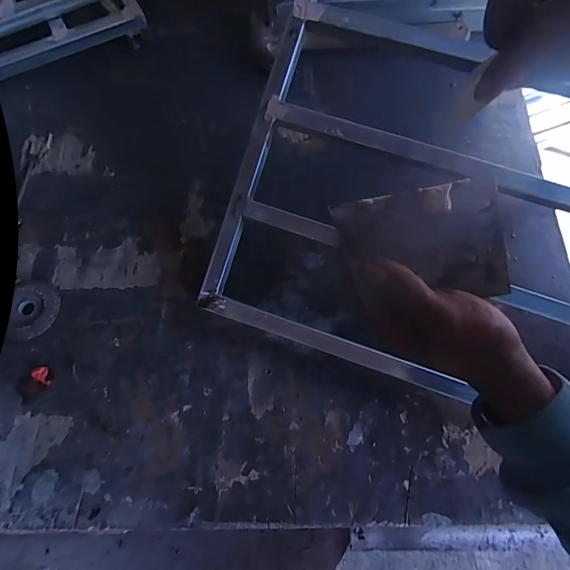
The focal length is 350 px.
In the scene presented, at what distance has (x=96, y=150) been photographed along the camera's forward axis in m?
0.48

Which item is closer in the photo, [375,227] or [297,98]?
[375,227]

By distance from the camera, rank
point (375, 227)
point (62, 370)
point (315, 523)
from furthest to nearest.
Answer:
point (62, 370)
point (315, 523)
point (375, 227)

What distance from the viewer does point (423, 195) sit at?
26.6 cm

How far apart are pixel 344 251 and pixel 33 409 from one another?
1.210 ft

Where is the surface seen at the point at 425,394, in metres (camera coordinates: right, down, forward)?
(0.154, 0.120, 0.386)

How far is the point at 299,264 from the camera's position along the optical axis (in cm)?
43.6

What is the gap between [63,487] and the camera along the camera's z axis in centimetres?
35.4

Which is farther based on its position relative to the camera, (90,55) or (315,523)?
(90,55)

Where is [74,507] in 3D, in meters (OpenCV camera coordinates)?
(-0.207, 0.219, 0.348)

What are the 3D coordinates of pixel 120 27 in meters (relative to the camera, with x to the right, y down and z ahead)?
(-0.240, -0.375, 0.514)

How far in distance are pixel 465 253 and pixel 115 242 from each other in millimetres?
393

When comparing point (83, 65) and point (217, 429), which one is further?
point (83, 65)

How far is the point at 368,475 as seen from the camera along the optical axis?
360mm

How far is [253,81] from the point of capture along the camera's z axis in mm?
518

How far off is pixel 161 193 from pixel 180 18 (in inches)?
12.60

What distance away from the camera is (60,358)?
397 millimetres

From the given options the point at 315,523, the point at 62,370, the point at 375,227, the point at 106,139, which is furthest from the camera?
the point at 106,139

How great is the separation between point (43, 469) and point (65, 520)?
0.180 feet

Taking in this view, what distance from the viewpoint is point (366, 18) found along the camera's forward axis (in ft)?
1.23

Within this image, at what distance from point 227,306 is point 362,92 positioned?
14.75 inches

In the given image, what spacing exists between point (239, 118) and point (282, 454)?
448 millimetres

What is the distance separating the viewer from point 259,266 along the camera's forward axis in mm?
426
